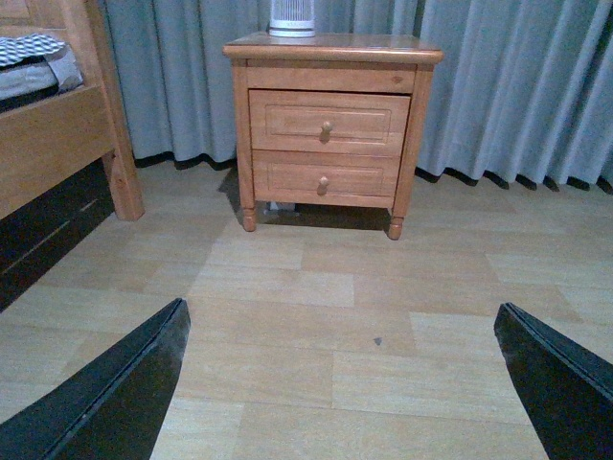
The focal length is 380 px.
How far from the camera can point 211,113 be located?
3.942 feet

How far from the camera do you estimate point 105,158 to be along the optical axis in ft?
3.263

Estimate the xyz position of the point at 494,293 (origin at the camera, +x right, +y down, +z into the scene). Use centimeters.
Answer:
(43.9, 13.5, 88.5)

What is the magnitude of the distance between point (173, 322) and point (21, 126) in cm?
81.0

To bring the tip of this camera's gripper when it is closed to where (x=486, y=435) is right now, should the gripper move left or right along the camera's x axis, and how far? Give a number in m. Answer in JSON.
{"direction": "right", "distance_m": 0.268}

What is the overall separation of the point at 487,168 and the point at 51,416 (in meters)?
1.482

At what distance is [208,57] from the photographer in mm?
1119

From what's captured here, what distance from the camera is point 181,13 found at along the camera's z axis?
1.087 meters

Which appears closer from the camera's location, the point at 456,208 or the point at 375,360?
the point at 375,360

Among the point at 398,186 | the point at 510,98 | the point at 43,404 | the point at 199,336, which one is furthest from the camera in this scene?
the point at 510,98

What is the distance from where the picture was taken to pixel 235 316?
0.795 metres

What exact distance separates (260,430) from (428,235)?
0.743 meters

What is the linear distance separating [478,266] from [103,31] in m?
1.075

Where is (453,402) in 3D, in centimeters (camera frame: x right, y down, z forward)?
(24.5, 27.8, 63.0)

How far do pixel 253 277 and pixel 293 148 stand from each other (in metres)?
0.325

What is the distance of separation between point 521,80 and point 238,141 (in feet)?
2.886

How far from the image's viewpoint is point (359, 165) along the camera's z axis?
927 mm

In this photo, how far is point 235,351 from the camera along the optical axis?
0.717 meters

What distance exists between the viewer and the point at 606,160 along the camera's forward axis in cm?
132.3

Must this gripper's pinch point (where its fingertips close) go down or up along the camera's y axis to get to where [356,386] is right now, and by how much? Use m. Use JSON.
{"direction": "down", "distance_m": 0.238}

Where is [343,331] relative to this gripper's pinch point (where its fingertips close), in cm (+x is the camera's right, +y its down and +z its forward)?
(6.6, 17.0, 66.7)

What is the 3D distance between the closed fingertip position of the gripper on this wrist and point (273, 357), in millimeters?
642

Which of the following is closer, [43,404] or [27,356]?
[43,404]

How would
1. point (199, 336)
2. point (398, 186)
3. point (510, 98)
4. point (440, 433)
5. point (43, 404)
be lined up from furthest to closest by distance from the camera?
point (510, 98) > point (398, 186) > point (199, 336) > point (440, 433) > point (43, 404)

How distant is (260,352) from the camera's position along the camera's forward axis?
0.716 meters

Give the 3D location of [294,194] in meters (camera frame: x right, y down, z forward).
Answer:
(-0.029, -0.105, 0.970)

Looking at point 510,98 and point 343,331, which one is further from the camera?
point 510,98
